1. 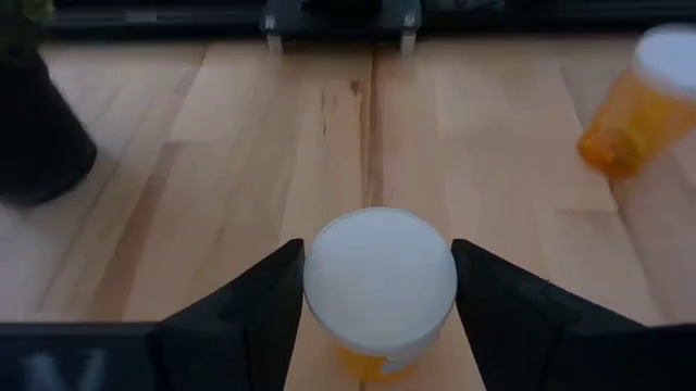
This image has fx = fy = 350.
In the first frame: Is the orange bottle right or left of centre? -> right
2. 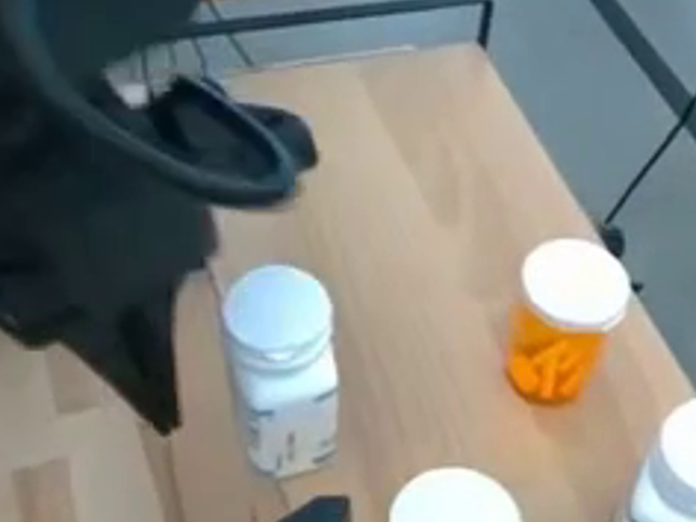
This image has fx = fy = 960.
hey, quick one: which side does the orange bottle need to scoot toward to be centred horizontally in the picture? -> left
